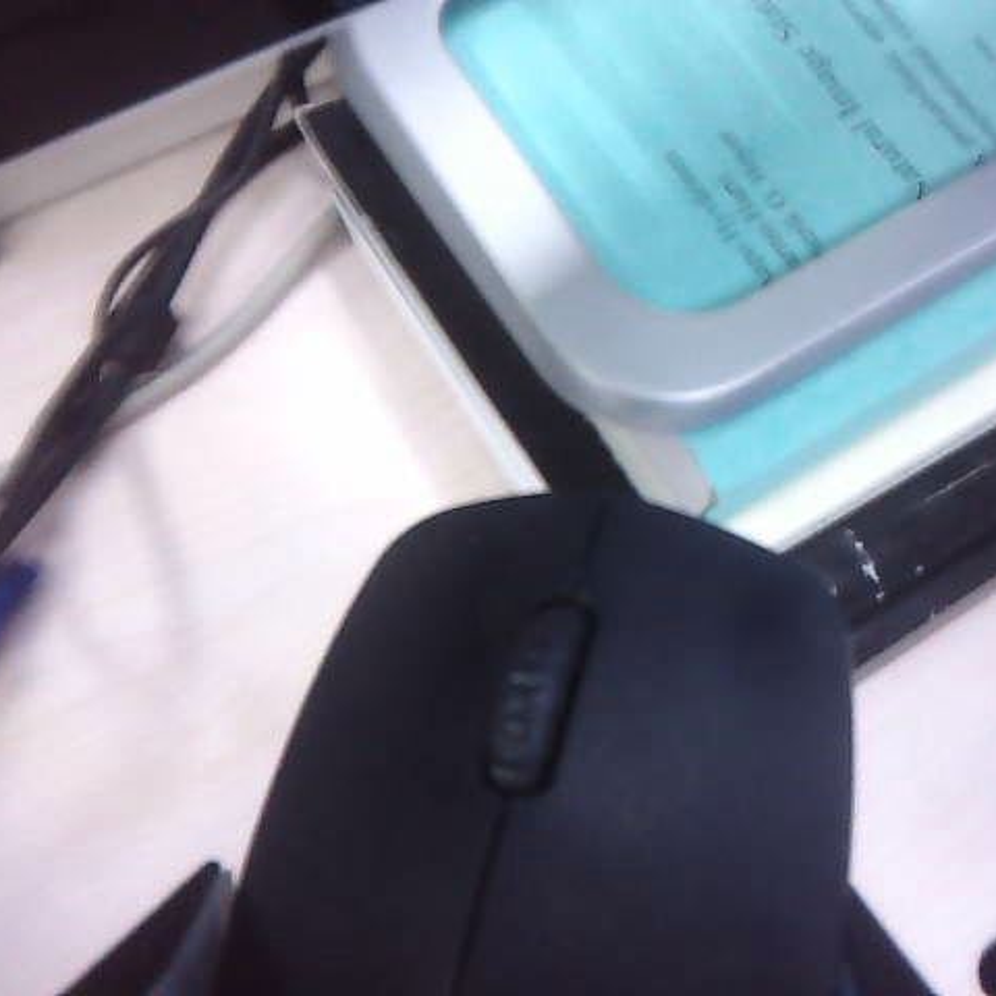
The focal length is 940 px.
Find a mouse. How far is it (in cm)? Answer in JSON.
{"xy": [565, 779], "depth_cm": 8.6}
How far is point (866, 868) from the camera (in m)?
0.260
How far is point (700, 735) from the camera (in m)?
0.088
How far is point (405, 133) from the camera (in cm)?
21.1
